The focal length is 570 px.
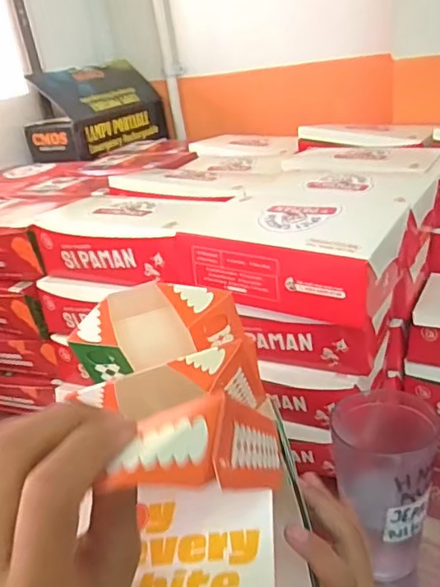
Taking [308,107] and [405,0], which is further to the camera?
[308,107]

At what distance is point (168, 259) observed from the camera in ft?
1.791

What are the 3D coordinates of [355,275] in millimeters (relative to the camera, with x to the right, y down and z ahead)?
(104, -12, 437)

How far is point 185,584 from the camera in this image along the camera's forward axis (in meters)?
0.242

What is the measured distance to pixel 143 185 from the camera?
690mm

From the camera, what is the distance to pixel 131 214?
590mm

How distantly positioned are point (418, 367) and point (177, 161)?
47.6 centimetres

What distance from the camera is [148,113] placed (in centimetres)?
117.0

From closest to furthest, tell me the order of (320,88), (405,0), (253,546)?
(253,546), (405,0), (320,88)

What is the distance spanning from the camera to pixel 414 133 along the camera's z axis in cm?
78.4

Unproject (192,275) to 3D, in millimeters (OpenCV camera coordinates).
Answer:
(-24, -14, 527)

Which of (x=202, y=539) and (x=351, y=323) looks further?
(x=351, y=323)

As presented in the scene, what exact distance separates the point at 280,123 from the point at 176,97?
0.233 metres

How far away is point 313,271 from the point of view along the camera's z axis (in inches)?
17.85

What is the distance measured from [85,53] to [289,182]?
72.0 cm

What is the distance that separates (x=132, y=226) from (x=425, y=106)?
509mm

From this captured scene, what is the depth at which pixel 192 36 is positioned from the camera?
112.7 centimetres

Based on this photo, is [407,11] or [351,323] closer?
[351,323]

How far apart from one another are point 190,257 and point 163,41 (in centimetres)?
77.8

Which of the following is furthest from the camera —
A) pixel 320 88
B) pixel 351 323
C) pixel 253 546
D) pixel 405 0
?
pixel 320 88

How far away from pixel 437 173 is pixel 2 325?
1.709ft

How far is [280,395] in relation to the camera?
54.1 cm

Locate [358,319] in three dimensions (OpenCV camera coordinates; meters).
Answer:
(0.110, 0.022, 0.448)
